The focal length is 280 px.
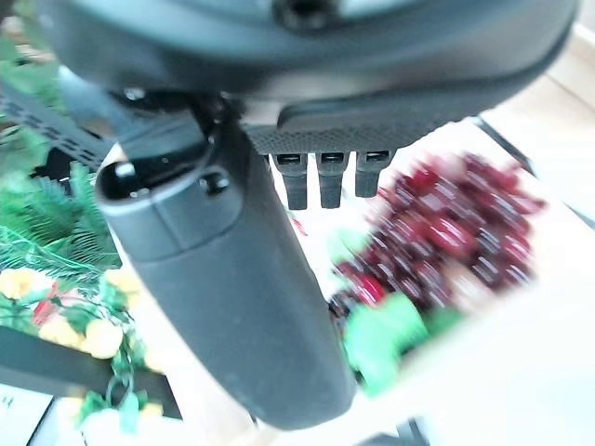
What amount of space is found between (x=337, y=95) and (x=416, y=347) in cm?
21.0

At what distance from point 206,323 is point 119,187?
0.116ft

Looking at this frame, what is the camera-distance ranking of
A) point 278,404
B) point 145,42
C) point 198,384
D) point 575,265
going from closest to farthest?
point 145,42 → point 278,404 → point 575,265 → point 198,384

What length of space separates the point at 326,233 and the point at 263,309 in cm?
21.7

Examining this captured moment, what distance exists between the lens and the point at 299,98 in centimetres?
5.3

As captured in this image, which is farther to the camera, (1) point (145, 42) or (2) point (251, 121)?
(2) point (251, 121)

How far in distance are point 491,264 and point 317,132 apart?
0.643 ft

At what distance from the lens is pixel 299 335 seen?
0.257 ft

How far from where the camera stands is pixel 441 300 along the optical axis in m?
0.215

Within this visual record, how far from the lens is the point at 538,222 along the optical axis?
0.202 meters

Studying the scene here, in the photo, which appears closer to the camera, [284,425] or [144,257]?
[144,257]

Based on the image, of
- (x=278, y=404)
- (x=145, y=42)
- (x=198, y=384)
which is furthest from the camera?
(x=198, y=384)

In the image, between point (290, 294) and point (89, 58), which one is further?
point (290, 294)

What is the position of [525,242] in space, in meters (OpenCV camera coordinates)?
(0.166, 0.008, 0.201)

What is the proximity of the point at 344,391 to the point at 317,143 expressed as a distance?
0.085m

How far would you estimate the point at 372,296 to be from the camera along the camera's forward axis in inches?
9.11

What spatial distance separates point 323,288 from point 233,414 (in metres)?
0.145

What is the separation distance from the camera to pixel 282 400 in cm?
8.5

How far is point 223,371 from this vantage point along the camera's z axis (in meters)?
0.075

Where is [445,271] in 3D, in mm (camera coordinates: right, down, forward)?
(118, 32, 218)

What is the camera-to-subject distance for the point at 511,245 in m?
0.204

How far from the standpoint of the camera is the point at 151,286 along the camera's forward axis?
2.41 inches

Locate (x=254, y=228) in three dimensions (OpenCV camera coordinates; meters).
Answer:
(-0.009, -0.001, 0.061)
